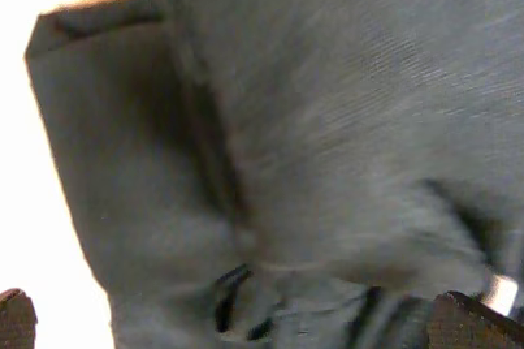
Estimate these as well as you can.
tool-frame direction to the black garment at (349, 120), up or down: up
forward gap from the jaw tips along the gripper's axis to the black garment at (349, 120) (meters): 0.066
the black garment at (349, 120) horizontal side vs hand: right
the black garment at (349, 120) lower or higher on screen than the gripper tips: higher
